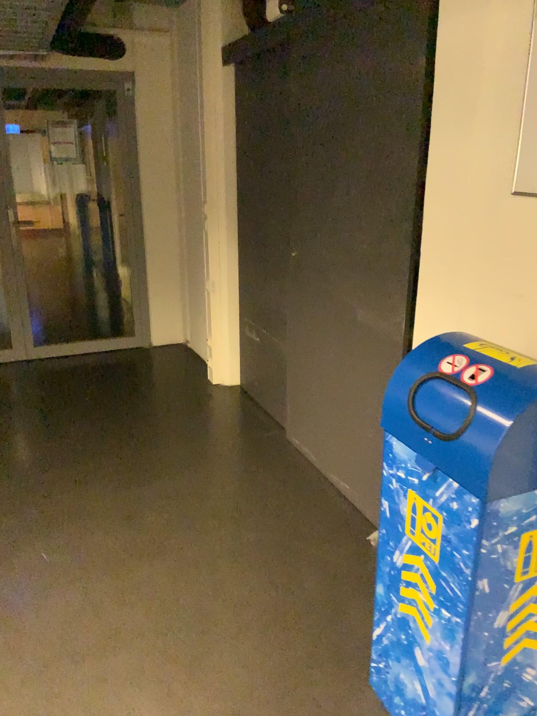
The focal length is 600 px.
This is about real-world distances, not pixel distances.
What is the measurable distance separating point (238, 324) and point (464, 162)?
2.51 meters

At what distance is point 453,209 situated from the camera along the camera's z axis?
177cm

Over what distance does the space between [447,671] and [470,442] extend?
59 centimetres

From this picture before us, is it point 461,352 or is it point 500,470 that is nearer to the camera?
point 500,470

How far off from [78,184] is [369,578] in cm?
361

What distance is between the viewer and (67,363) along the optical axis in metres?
4.63

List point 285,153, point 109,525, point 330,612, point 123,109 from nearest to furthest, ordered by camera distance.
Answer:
point 330,612, point 109,525, point 285,153, point 123,109

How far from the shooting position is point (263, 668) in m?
1.84

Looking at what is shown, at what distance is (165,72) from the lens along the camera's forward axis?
14.5ft

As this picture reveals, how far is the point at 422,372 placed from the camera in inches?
56.1

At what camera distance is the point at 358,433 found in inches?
102

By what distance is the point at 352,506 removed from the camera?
103 inches

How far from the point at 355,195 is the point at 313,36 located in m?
0.75

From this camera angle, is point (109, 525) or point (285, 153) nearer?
point (109, 525)

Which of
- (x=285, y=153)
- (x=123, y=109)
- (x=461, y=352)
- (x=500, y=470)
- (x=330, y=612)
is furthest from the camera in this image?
(x=123, y=109)

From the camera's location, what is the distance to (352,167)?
7.75ft

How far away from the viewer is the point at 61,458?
3145mm

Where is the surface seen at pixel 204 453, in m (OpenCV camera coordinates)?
(-0.34, 0.55, 3.19)

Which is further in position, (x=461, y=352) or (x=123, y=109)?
(x=123, y=109)

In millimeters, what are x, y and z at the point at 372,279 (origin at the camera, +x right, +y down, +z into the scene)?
(412, -277, 2342)

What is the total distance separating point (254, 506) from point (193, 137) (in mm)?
2666

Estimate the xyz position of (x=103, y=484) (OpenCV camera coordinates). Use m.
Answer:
(-0.80, 0.65, 2.89)

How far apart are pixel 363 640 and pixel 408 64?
1.91 metres
